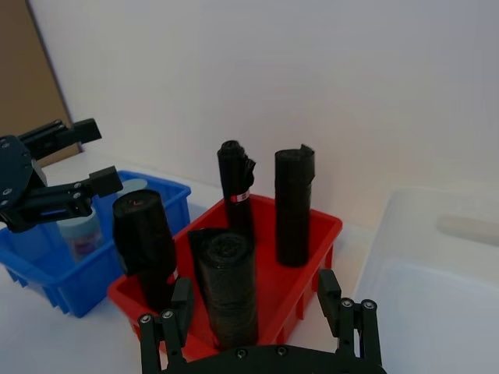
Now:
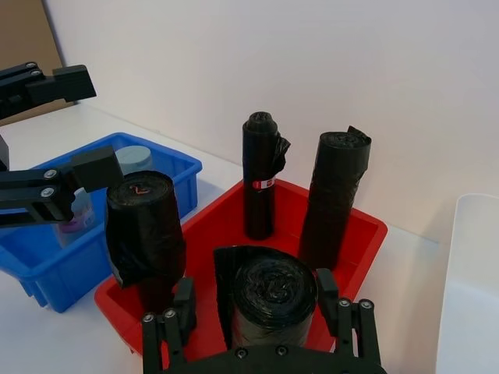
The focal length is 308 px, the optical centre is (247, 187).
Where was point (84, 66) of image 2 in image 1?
[93, 119]
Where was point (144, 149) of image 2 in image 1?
[142, 181]
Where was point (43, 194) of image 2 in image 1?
[74, 196]
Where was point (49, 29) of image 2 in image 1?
[56, 90]
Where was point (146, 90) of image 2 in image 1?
[142, 133]
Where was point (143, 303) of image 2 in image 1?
[145, 296]
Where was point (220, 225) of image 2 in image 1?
hidden
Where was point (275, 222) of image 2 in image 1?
[255, 231]
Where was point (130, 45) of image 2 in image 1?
[125, 97]
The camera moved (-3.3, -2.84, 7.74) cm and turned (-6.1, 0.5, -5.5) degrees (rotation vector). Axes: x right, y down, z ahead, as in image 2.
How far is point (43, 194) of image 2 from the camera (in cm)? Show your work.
In image 1: (74, 196)
Lens distortion: small
Corrected for the turn = (74, 196) rotated by (6.1, -0.5, 5.5) degrees = (71, 146)
Disparity in y = 146 - 194 = -48 px
Pixels from centre = 146 - 187 = -41 px
Depth = (focal length × move down - pixels from centre × move ahead) / disparity = (308 × (-2.84) - (-41) × 7.74) / (-48) = (-874.72 - (-317.34)) / (-48) = -557.38 / (-48) = 11.6 cm
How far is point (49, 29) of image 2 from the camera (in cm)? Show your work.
In image 1: (56, 90)
Lens distortion: small
Corrected for the turn = (56, 90) rotated by (6.1, -0.5, 5.5) degrees = (56, 33)
Disparity in x = 56 - 49 = 7 px, too small to triangulate
Depth by eye ≈ 67.5 cm
